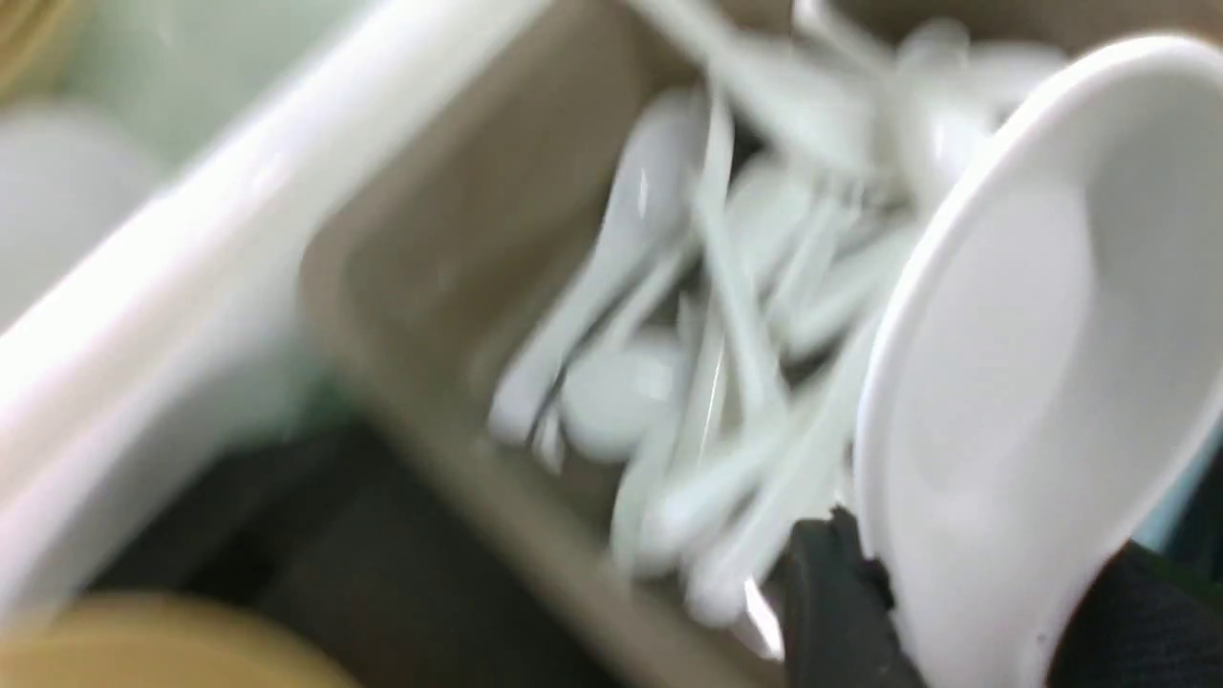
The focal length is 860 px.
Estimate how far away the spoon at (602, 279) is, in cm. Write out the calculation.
True size ~ 15.5 cm
Edges: (516, 443), (698, 99)
Apparent size = sqrt((698 - 516)**2 + (443 - 99)**2) = 389 px
Depth = focal length * true size / apparent size = 860 * 15.5 / 389 = 34.3 cm
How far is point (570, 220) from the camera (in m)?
0.36
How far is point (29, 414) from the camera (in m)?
0.21
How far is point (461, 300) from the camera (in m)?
0.34
